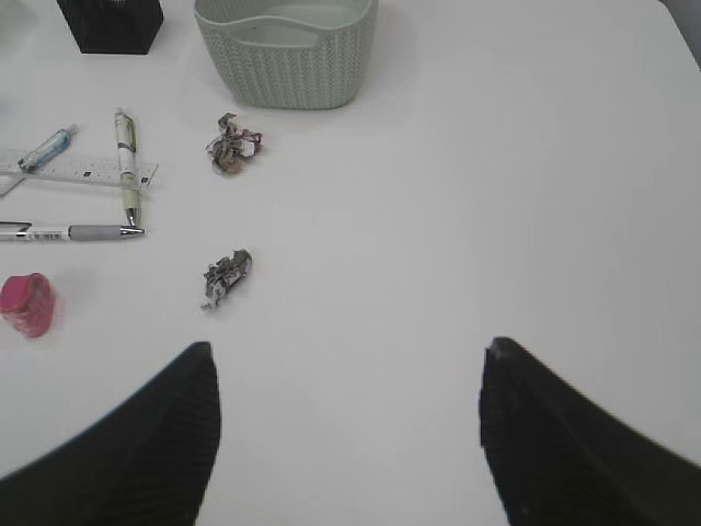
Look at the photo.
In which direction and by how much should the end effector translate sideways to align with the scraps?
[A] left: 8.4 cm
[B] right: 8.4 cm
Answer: A
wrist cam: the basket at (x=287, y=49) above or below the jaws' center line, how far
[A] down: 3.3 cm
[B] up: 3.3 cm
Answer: B
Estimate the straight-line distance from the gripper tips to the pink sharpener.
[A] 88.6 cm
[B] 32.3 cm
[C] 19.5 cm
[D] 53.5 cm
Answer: B
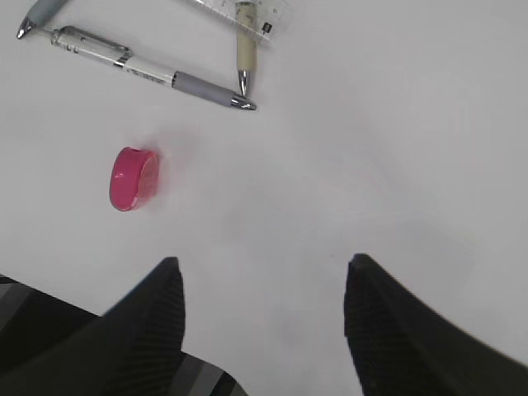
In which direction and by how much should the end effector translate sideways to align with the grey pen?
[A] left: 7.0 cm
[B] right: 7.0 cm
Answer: A
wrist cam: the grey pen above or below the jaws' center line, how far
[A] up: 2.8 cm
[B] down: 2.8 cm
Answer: A
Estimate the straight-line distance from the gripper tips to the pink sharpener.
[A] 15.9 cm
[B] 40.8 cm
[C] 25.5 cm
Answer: A
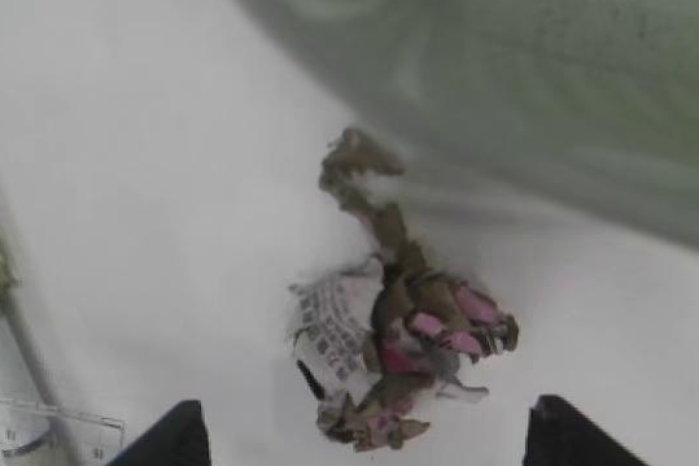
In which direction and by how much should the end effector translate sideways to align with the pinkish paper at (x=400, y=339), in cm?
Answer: right: 0.8 cm
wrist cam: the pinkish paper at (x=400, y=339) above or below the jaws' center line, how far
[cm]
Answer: up: 0.8 cm
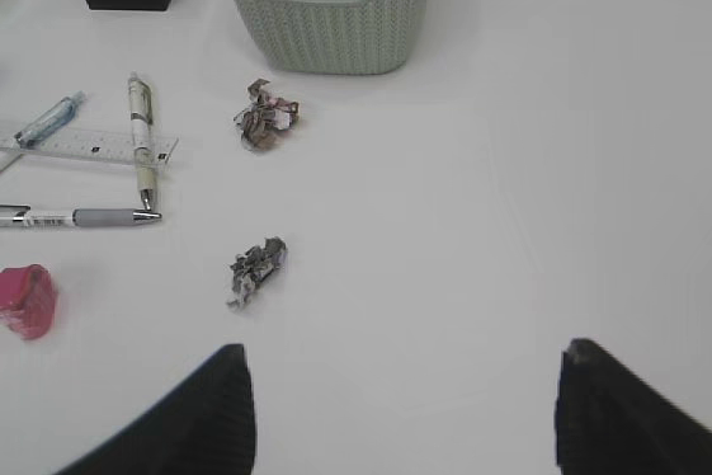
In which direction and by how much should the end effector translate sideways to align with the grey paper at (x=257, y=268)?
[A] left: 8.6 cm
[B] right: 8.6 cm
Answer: A
